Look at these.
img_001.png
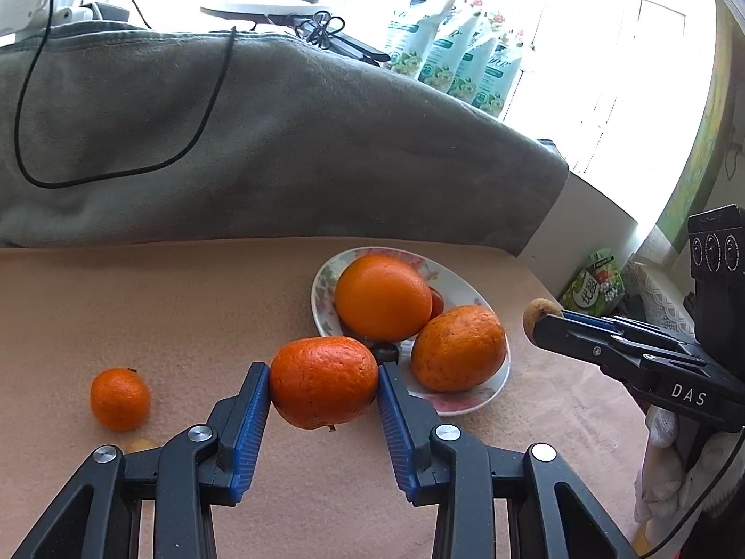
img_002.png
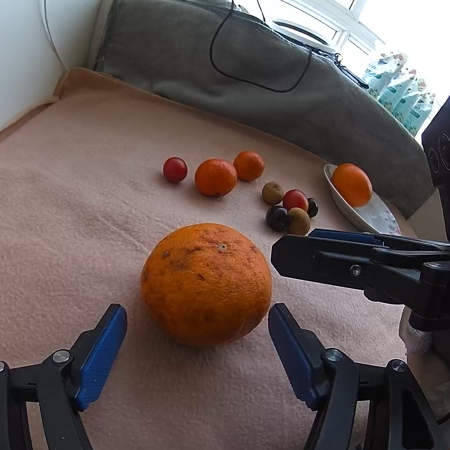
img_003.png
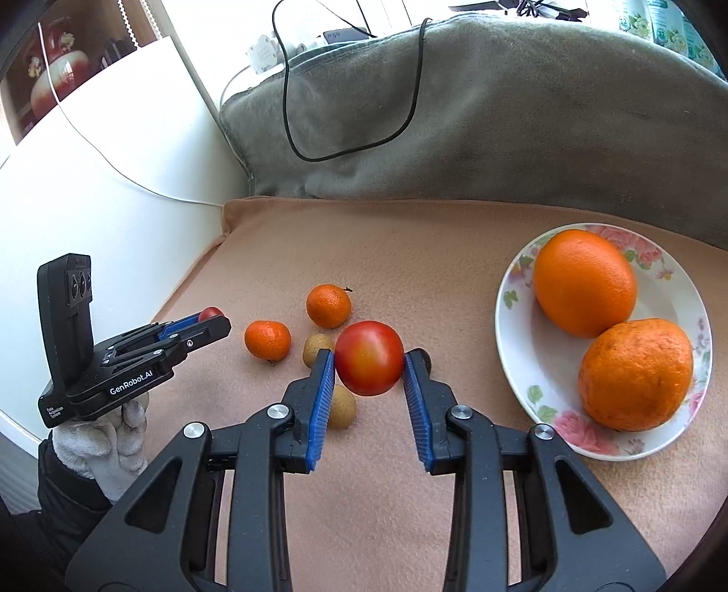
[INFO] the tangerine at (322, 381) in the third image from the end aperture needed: 4 cm
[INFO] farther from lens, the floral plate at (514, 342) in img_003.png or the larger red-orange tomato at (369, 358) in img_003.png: The floral plate
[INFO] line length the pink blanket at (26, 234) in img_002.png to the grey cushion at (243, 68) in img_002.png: 37 cm
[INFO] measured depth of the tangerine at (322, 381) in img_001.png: 10 cm
